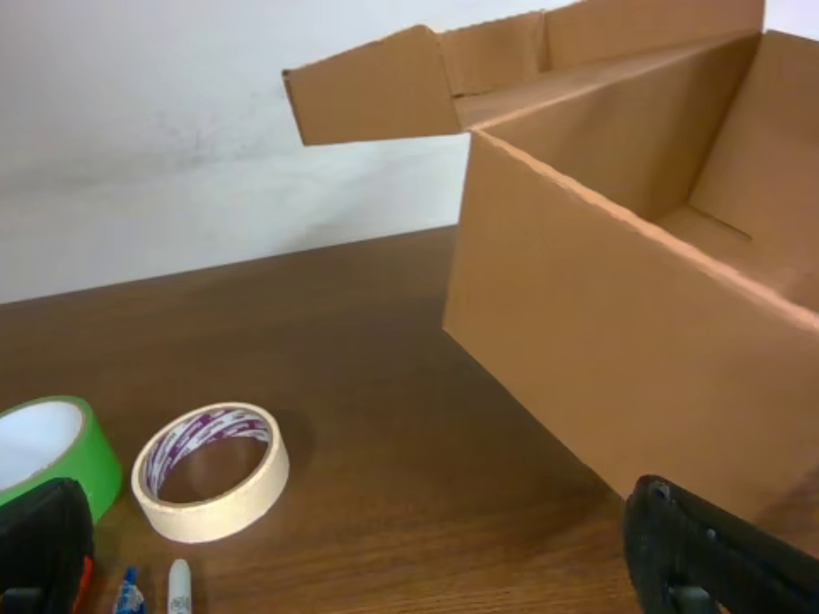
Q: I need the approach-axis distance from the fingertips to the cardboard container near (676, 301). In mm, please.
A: 61 mm.
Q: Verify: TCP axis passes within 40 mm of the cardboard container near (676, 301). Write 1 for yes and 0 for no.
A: 0
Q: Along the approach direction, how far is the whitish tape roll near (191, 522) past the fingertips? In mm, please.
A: 146 mm.
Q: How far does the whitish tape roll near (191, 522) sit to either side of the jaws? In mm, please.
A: Left 92 mm.
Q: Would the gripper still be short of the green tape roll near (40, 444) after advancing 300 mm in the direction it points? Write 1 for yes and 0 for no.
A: 0
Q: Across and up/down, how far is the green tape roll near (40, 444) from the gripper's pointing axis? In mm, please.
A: Left 212 mm / down 167 mm.
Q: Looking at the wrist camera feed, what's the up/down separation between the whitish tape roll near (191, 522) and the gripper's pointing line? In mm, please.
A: Down 163 mm.
